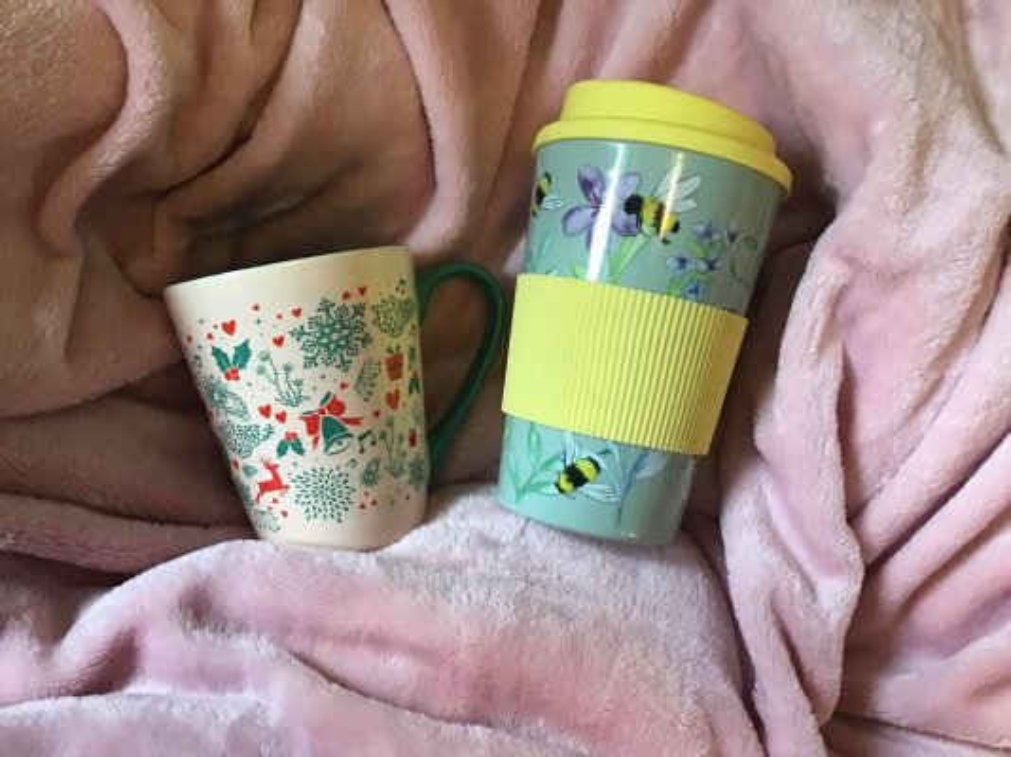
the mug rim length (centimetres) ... 8.4
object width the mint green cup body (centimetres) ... 7.5
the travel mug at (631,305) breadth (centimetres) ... 8.0
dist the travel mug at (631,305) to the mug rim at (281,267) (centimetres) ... 12.0
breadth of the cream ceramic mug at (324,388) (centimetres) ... 10.3
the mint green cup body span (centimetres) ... 13.6
